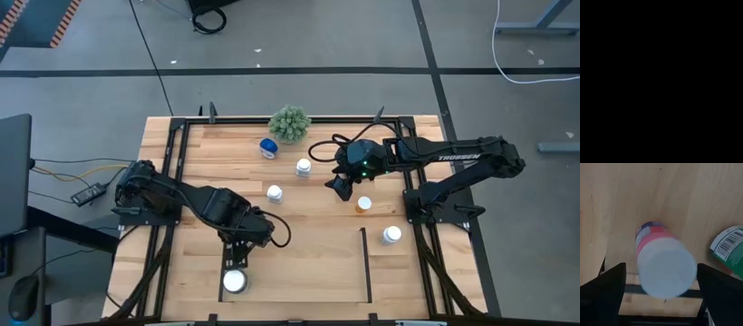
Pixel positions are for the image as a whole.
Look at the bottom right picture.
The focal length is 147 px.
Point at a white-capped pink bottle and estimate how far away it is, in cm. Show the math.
Pixel: (661, 263)
Opposite edges: (637, 261), (693, 258)
Apparent size = √((693 − 637)² + (261 − 258)²) = 56 px
Real size ≈ 3.7 cm
Depth = focal length × real size / apparent size = 147 × 3.7 / 56 = 9.7 cm
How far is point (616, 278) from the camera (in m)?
0.081
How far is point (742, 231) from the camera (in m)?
0.153
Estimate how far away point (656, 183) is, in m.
0.149
